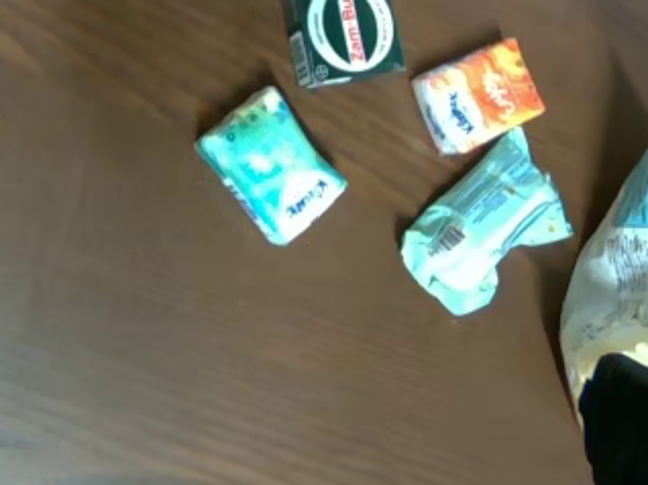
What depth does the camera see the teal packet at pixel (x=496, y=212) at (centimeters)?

40.0 cm.

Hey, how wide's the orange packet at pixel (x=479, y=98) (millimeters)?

52 mm.

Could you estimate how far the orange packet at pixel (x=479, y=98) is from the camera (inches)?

16.3 in.

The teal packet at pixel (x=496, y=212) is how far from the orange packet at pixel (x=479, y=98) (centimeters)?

7.2 cm.

